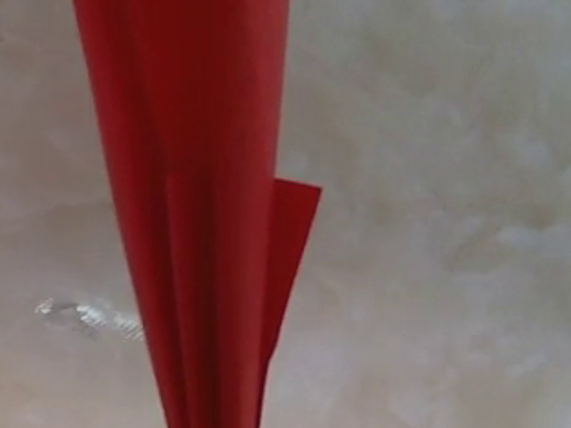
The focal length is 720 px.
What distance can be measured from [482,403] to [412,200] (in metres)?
0.076

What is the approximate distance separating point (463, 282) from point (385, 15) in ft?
0.290

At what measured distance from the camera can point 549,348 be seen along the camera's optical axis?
10.32 inches

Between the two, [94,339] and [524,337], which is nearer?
[94,339]

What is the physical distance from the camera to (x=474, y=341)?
9.55 inches

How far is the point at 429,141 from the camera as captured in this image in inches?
9.10

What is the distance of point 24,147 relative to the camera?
166 mm

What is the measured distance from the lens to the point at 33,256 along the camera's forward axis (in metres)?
0.167

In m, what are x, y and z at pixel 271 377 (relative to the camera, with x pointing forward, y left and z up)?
(0.201, 0.004, -0.046)

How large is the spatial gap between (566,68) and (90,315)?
7.40 inches

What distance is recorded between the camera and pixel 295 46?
0.672 feet

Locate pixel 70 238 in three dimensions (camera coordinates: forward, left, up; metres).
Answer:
(0.172, 0.052, -0.006)

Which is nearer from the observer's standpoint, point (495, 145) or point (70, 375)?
point (70, 375)

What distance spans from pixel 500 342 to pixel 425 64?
0.097m

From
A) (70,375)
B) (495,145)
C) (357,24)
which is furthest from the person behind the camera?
(495,145)

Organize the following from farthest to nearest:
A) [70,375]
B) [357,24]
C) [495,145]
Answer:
1. [495,145]
2. [357,24]
3. [70,375]

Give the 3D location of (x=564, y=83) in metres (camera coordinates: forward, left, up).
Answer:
(0.264, -0.097, 0.045)

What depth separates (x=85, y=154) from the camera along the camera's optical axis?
0.570 ft

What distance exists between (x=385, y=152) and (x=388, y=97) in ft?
0.054

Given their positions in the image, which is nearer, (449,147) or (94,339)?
(94,339)

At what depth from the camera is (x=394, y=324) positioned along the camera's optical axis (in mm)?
225

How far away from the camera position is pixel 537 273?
10.16 inches
